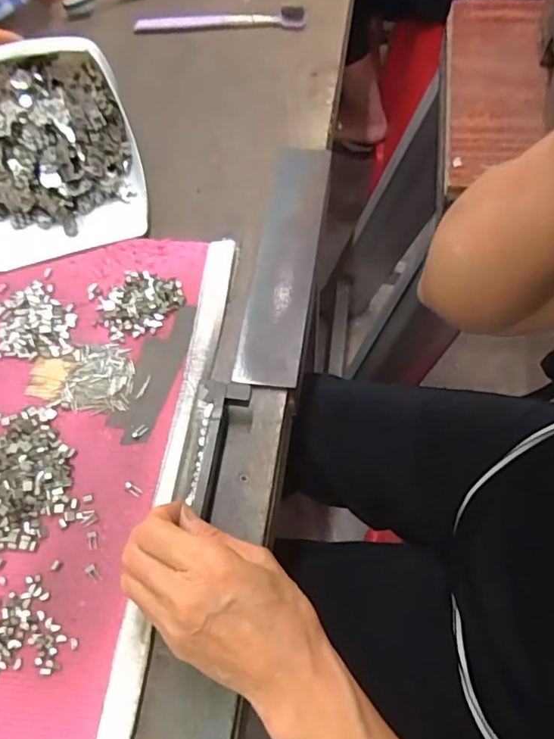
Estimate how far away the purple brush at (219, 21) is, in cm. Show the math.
Edges: (135, 23), (305, 17)
Real size across the line of sight ≈ 18.4 cm
Size in pixels = √((305 - 135)² + (23 - 17)²) = 170 px
Focal length ≈ 550 px
Depth = focal length × real size / size in pixels = 550 × 18.4 / 170 = 59.5 cm
